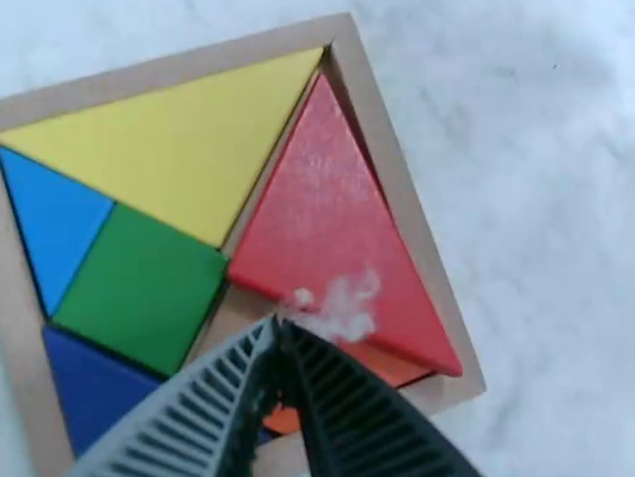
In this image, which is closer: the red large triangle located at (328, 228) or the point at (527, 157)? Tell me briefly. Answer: That would be the red large triangle located at (328, 228).
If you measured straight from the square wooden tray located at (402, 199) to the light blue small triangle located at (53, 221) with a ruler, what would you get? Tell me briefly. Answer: I'd say 0.099 metres.
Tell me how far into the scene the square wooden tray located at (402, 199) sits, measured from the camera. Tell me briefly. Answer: Roughly 0.162 metres from the viewpoint.
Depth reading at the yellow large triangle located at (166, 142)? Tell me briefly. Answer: The depth is 0.156 metres.
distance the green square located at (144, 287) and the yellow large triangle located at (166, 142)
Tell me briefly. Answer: It comes to 0.042 metres.
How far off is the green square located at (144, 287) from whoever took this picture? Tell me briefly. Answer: Somewhere near 0.149 metres.
